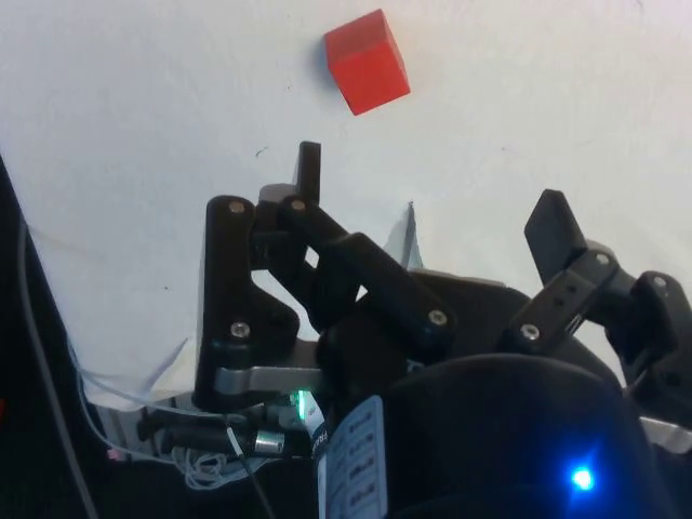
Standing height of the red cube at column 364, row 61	5 cm
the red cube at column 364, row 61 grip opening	5 cm
